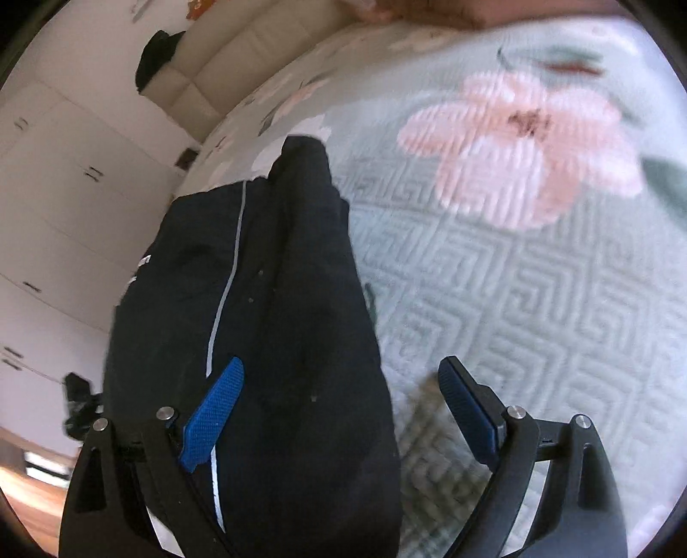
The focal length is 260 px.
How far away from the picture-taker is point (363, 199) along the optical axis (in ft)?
0.720

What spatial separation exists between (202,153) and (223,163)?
2.241 ft

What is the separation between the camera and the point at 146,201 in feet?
4.698

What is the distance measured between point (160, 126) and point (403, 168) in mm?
2112

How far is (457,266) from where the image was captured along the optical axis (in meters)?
0.147

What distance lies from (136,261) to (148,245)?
0.521ft

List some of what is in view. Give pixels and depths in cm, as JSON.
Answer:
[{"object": "bed", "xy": [515, 301], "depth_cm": 11.9}]

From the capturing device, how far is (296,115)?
17.98 inches

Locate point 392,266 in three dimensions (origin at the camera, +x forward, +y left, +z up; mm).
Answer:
(174, -33, 12)

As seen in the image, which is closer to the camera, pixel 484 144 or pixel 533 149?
pixel 533 149

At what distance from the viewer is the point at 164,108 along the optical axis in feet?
3.630

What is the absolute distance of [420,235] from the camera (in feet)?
0.561

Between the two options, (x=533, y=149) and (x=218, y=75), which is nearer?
(x=533, y=149)

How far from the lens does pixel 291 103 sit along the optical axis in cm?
53.1

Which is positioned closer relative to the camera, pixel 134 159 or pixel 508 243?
pixel 508 243

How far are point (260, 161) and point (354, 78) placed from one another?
0.813ft

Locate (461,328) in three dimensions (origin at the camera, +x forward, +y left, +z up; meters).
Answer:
(0.131, -0.064, -0.024)

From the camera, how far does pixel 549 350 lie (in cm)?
9.9
